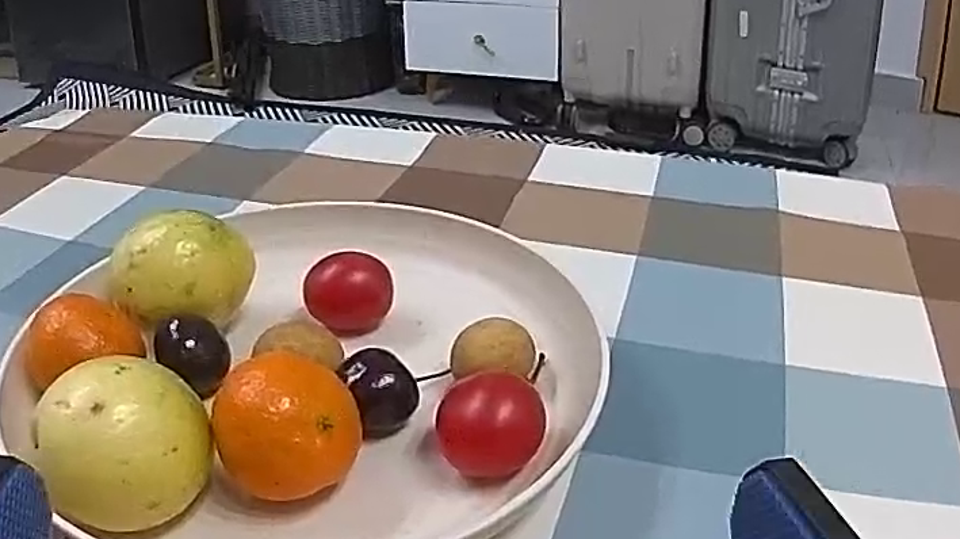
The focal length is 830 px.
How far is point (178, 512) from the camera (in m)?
0.211
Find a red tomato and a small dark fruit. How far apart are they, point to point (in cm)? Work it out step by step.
Red tomato: at (490, 421), depth ≈ 22.2 cm
Small dark fruit: at (386, 390), depth ≈ 24.3 cm
Difference in the image plane ≈ 2.9 cm
Depth difference = 24.3 - 22.2 = 2.1 cm
Distance = √(difference in the image plane² + depth difference²) = √(2.9² + 2.1²) = 3.6 cm
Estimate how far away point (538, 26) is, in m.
1.666
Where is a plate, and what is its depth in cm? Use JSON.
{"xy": [401, 513], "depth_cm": 22.4}
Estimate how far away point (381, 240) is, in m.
0.339
